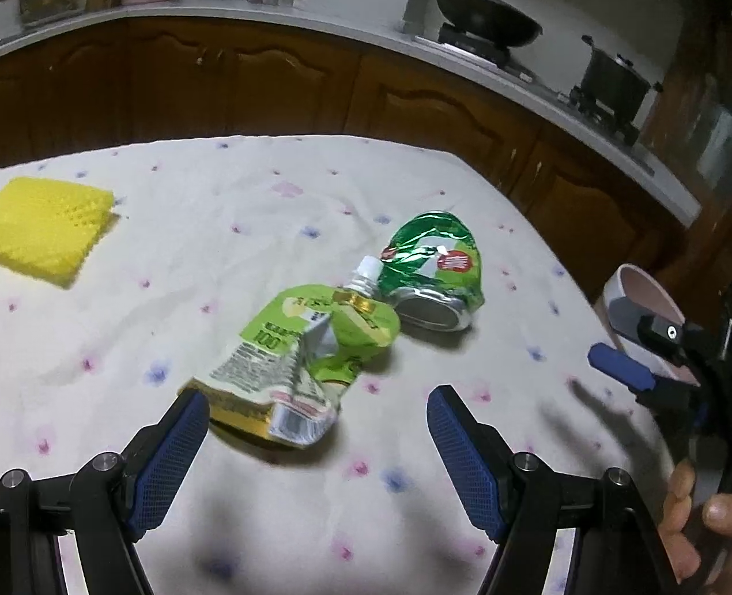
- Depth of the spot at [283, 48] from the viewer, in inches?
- 29.5 inches
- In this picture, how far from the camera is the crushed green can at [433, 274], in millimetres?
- 238 millimetres
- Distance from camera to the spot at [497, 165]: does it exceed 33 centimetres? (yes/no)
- yes
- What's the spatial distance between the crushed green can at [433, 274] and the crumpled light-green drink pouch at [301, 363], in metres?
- 0.112 metres
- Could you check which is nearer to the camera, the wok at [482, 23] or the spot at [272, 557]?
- the spot at [272, 557]
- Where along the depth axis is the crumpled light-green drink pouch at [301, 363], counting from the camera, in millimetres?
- 175 millimetres
